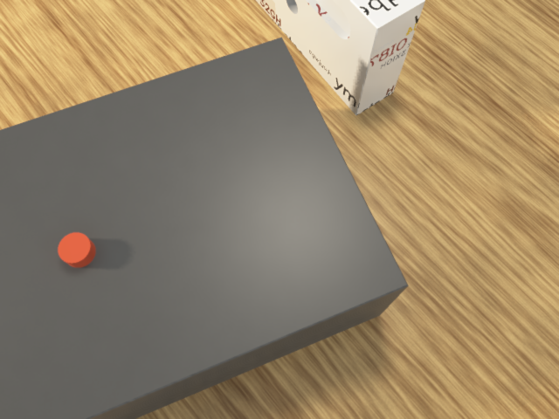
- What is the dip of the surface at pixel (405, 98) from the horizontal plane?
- 0°.
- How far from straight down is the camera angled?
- 22°.
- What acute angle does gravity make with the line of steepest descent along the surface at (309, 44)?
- 0°.
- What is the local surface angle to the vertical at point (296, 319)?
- 90°.
